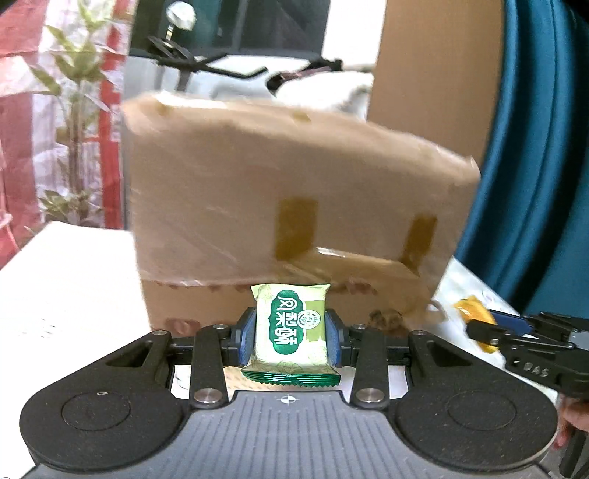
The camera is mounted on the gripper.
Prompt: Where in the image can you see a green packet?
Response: 291,328

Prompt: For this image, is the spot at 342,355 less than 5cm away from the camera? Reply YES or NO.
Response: NO

